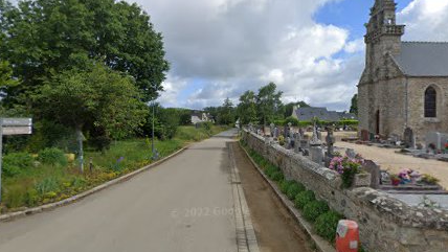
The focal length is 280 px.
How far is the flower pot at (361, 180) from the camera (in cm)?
507.0
